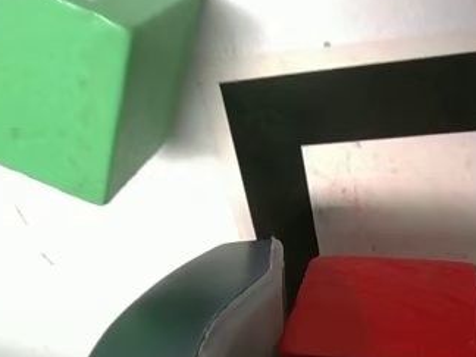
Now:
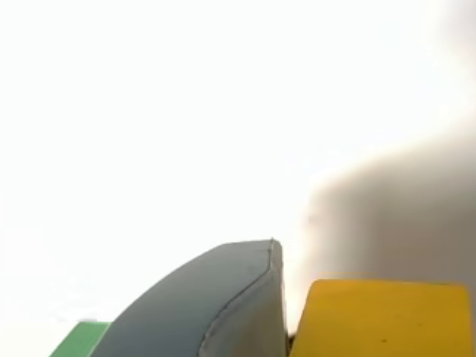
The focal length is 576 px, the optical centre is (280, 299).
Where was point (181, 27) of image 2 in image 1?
out of view
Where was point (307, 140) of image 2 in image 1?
out of view
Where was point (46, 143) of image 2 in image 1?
out of view
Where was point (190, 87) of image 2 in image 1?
out of view
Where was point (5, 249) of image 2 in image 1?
out of view
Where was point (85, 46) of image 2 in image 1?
out of view
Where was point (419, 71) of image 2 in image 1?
out of view
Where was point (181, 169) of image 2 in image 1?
out of view
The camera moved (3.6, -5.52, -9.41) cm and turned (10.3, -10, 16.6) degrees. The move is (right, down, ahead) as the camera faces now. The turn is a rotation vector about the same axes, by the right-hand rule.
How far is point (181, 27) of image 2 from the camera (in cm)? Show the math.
In image 1: out of view, so can't triangulate
Depth by eye ≈ 17.2 cm
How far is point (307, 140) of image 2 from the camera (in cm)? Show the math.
In image 1: out of view, so can't triangulate
Depth by eye ≈ 18.3 cm
